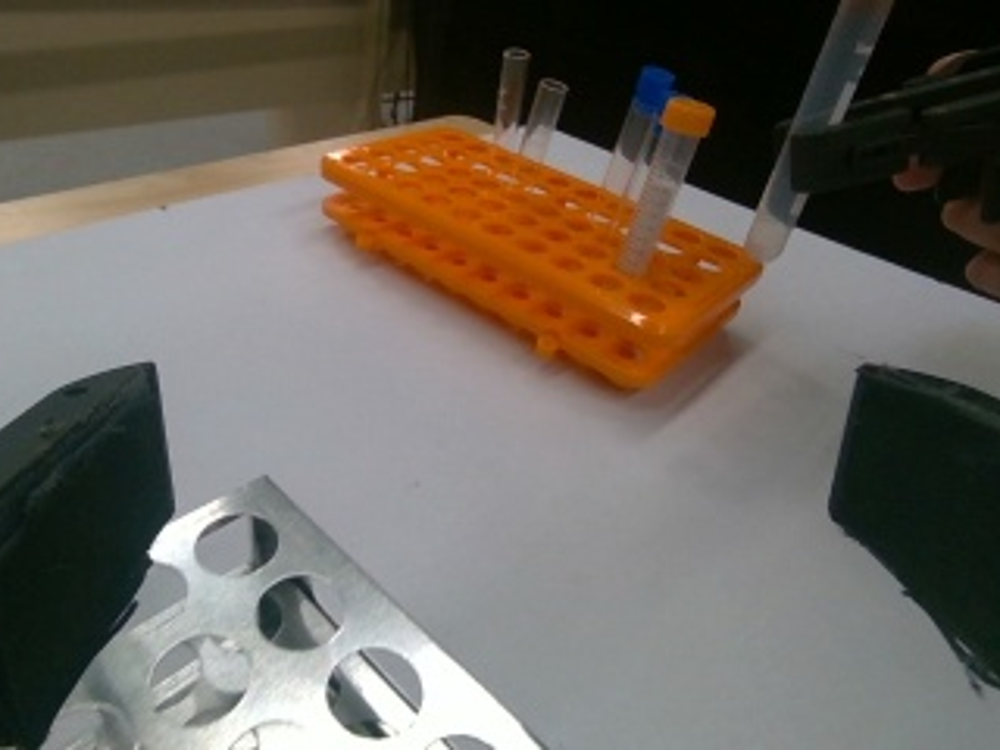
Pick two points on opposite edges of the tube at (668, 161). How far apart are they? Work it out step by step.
True size ≈ 8.1 cm
Opposite edges: (621, 267), (695, 102)
Apparent size = √((695 − 621)² + (267 − 102)²) = 181 px
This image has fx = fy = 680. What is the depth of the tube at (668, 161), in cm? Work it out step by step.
Distance = focal length × true size / apparent size = 680 × 8.1 / 181 = 30.4 cm
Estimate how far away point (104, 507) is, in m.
0.07
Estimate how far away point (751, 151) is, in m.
1.11
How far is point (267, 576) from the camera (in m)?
0.15
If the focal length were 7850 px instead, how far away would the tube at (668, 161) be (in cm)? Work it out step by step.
Distance = focal length × true size / apparent size = 7850 × 8.1 / 181 = 351.3 cm
